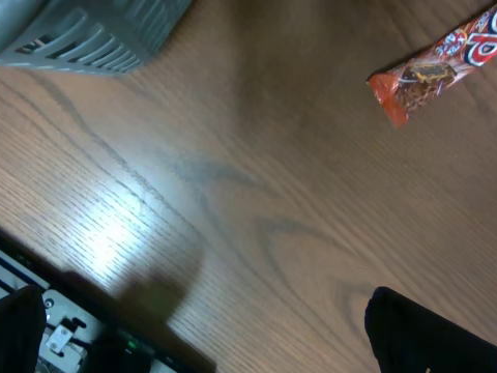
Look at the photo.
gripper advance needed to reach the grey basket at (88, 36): 85 mm
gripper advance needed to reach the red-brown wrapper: 244 mm
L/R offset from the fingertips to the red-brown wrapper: right: 183 mm
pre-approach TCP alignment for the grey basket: left: 49 mm; up: 67 mm
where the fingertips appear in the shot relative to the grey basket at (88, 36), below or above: below
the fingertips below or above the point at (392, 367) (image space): above
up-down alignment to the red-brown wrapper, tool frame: up: 20 mm
